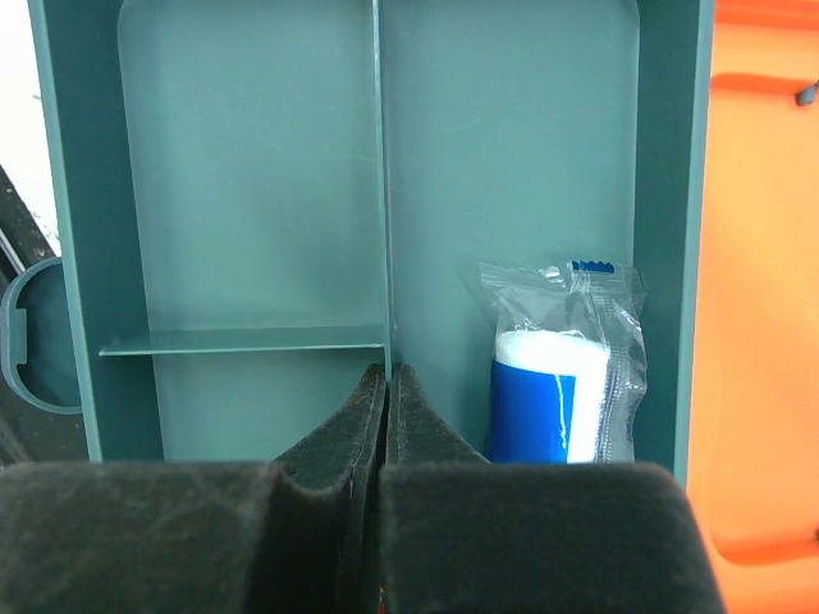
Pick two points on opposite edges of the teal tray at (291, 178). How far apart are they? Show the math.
Actual span: about 15.0 cm
Edges: (62, 237), (698, 237)
Span in the image = 698 - 62 = 636 px
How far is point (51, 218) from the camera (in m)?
0.29
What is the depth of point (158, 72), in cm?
13.2
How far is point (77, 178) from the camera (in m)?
0.12
